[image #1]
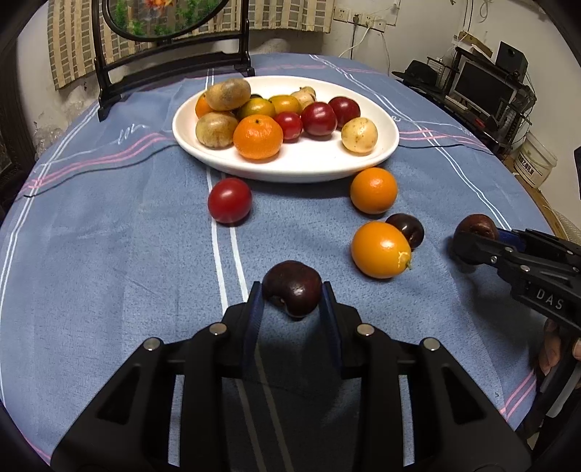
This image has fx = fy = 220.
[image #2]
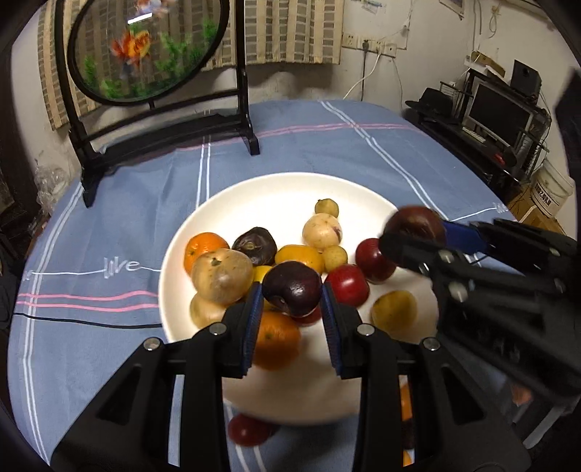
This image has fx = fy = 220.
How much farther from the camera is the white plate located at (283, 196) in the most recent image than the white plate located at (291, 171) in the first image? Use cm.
11.3

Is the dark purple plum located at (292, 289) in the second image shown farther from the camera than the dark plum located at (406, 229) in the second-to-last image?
No.

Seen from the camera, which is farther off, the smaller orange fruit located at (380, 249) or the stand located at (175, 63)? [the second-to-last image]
stand

